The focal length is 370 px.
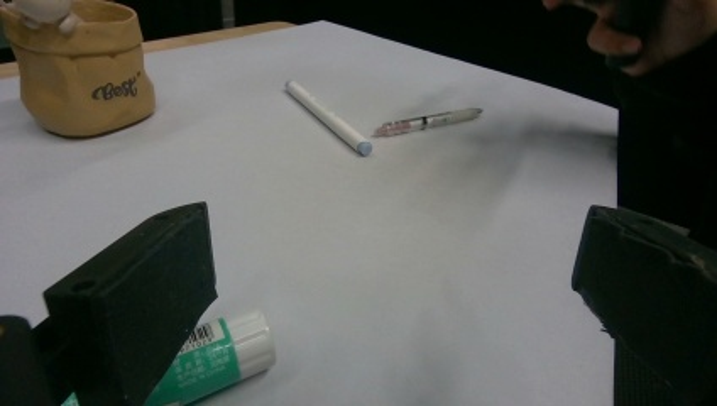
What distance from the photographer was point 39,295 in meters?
0.165

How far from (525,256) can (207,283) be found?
0.206 metres

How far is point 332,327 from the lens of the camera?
0.173 metres

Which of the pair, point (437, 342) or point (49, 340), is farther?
point (437, 342)

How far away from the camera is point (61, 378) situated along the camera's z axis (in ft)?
0.181

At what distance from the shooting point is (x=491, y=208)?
269 mm

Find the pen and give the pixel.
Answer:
(327,117)

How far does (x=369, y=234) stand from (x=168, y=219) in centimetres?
16.1

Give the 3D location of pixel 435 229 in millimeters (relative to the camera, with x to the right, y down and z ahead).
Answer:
(51, 17, 242)

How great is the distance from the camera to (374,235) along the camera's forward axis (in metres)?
0.228

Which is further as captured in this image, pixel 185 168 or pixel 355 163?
pixel 355 163

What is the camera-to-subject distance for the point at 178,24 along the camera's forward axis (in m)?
2.240

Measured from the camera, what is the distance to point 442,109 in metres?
0.411

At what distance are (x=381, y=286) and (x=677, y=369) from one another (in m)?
0.142

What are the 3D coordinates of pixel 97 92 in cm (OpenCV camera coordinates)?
(-18.2, -7.8, 25.4)

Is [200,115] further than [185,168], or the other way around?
[200,115]

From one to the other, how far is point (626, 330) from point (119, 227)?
0.752 ft

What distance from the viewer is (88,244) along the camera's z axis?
0.192 meters
